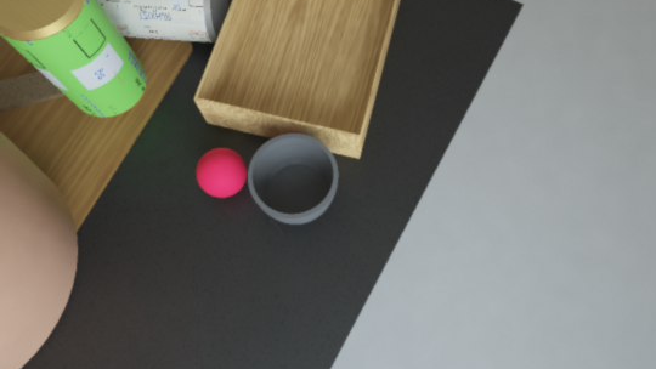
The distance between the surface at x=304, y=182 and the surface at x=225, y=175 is 6.6 cm.
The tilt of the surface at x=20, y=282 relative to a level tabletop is 83 deg.
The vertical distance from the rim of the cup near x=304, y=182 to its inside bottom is 4.1 cm.
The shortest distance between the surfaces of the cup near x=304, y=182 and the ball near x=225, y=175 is 1.0 cm.
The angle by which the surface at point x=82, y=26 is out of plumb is 0 deg.
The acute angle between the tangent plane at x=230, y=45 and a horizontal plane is 89 deg.
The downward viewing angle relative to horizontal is 72 deg.
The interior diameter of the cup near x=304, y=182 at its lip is 6.1 cm.
